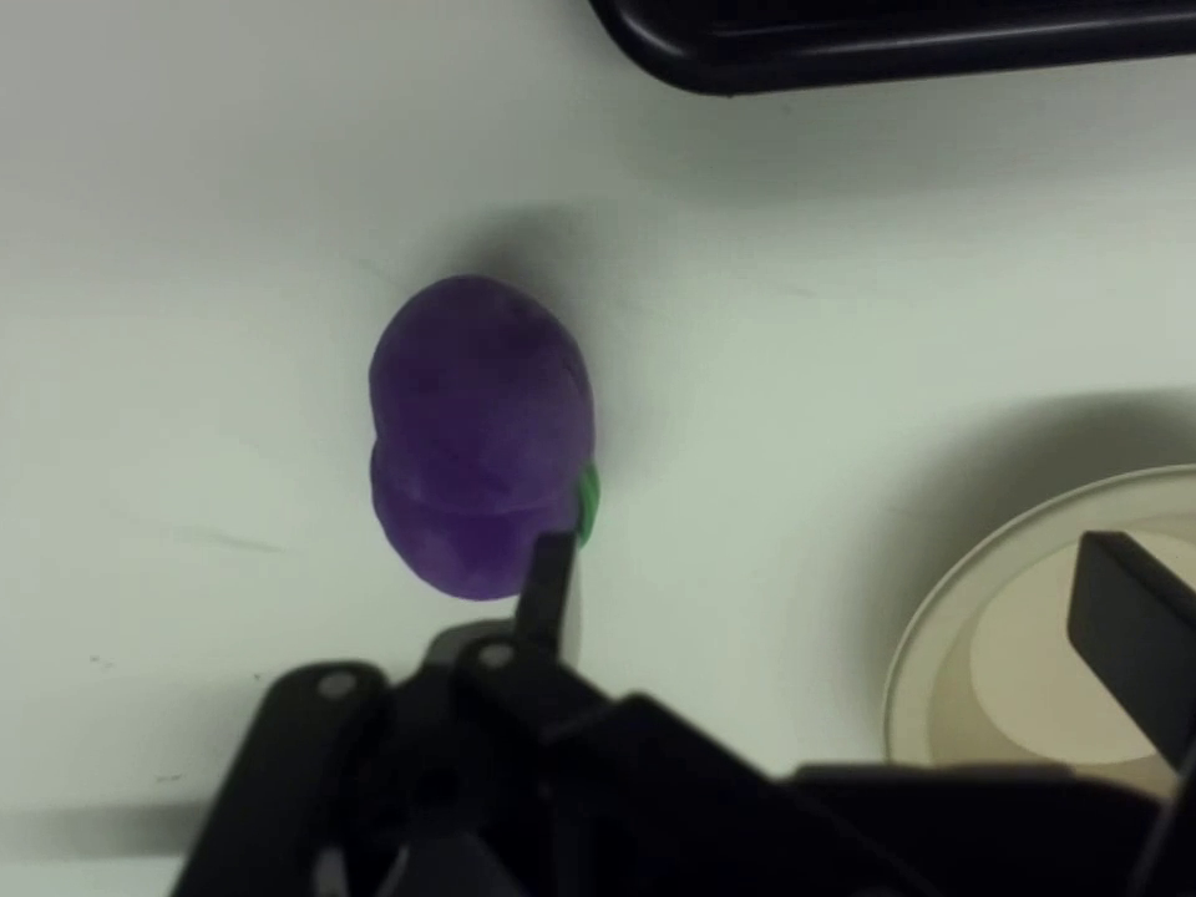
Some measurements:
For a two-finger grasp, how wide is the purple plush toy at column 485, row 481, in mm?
Around 56 mm across.
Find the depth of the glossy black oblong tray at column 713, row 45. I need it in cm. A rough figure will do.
I'd say 22 cm.
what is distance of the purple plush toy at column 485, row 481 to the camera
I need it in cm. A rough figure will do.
Somewhere near 22 cm.
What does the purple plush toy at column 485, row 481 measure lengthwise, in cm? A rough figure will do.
Approximately 8 cm.
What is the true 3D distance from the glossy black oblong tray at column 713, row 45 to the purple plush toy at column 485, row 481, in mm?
roughly 120 mm
